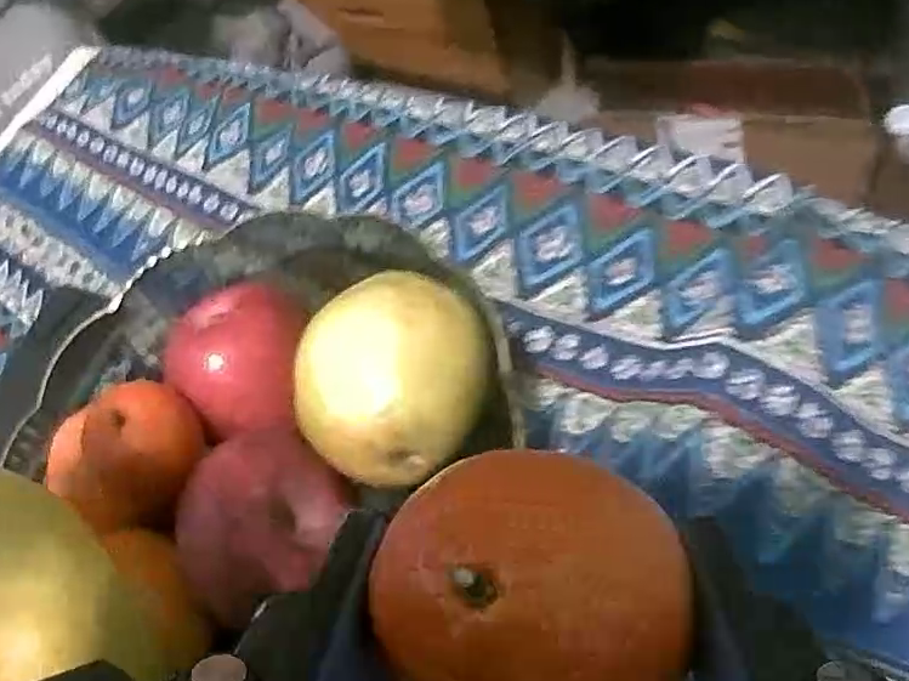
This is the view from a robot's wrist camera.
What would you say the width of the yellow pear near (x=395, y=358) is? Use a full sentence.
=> The span of the yellow pear near (x=395, y=358) from edge to edge is 0.064 m.
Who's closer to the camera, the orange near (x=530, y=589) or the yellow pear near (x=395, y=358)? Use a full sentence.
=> In the comparison between the orange near (x=530, y=589) and the yellow pear near (x=395, y=358), the closer to the camera is the orange.
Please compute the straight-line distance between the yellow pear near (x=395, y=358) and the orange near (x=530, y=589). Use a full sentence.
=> The orange near (x=530, y=589) lies at a distance from the yellow pear near (x=395, y=358) of about 0.155 m.
